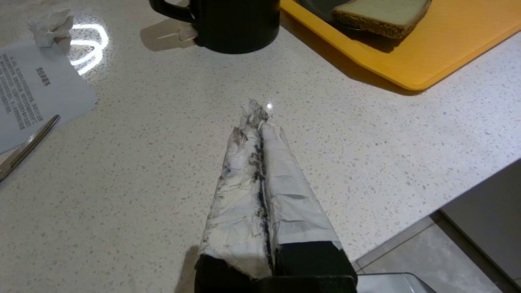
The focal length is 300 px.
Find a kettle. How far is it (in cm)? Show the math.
Position in the image: (233, 14)
Edges: (168, 16), (279, 16)
Size in the image = 279 - 168 = 111 px
True size ~ 16.2 cm
Distance from the camera = focal length * true size / size in the image = 300 * 16.2 / 111 = 43.8 cm
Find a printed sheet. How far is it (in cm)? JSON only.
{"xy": [5, 98], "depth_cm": 43.8}
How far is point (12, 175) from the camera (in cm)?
35.3
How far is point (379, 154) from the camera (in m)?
0.33
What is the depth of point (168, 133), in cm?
37.0
